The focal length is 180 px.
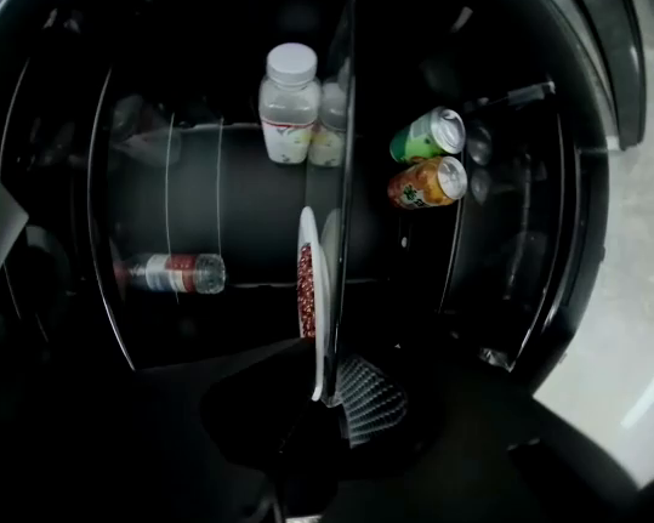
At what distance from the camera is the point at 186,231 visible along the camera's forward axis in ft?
0.855

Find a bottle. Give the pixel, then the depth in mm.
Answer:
[161, 272], 224 mm

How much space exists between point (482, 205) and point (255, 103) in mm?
345

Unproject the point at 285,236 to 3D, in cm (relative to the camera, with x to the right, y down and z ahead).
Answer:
(-6.8, -4.1, 29.4)

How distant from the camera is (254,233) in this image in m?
0.284

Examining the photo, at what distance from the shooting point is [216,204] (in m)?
0.260

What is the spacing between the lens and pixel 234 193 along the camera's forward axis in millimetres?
262

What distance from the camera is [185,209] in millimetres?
252

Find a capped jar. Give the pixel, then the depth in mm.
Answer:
[286, 104], 128 mm

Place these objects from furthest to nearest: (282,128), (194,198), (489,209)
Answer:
(194,198)
(489,209)
(282,128)

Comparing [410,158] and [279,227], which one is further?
[279,227]

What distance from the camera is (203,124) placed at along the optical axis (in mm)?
218

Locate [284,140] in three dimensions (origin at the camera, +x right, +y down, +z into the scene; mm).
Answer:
(-50, -140, 183)

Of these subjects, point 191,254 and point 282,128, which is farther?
point 191,254

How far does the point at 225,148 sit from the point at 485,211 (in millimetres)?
408

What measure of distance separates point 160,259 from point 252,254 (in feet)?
0.508

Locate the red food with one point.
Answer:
(301, 289)

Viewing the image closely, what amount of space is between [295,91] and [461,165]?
0.684ft

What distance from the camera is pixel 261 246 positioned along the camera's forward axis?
0.292 m

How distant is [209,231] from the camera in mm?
268
